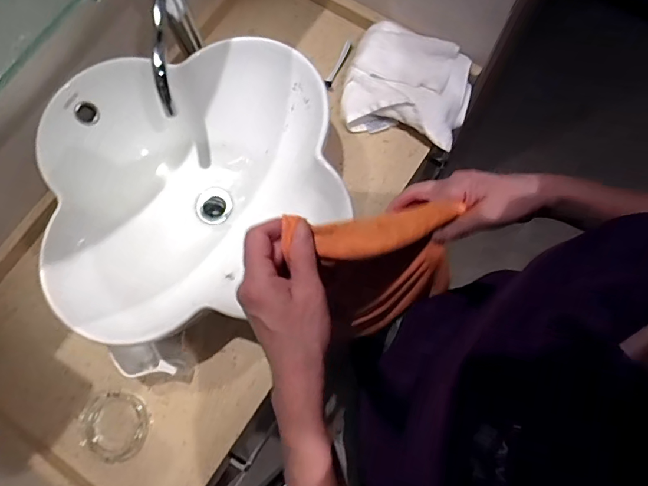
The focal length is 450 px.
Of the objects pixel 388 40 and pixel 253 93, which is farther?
pixel 388 40

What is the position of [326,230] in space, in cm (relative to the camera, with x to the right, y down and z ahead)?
(0.3, -1.1, 41.9)

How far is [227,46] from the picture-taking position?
705 mm

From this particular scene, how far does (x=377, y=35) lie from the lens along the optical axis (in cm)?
84.4

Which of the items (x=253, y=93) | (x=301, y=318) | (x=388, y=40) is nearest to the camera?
(x=301, y=318)

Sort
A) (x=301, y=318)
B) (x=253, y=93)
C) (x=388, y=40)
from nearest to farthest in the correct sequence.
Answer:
1. (x=301, y=318)
2. (x=253, y=93)
3. (x=388, y=40)

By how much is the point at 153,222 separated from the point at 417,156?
48.8 centimetres

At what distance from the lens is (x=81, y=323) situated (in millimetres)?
612

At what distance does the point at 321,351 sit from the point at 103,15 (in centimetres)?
67.9

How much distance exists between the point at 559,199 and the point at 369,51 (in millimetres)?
511

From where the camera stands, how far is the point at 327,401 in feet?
4.458

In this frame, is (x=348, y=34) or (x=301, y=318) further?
(x=348, y=34)

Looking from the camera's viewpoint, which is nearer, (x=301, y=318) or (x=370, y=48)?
(x=301, y=318)

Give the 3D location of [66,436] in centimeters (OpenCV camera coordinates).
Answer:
(-42.7, 32.0, 75.1)

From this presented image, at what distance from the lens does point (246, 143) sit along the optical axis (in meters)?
0.780

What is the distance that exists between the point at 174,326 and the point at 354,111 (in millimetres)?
493

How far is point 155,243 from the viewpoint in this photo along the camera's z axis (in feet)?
2.427

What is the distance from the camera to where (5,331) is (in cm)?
75.2

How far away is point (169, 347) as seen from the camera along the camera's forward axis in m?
0.773

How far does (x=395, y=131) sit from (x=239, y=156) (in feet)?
0.980

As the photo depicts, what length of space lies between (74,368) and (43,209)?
278 mm

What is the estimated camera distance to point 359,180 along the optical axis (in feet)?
2.791

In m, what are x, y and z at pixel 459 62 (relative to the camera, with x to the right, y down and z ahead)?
(0.247, -0.329, 0.829)
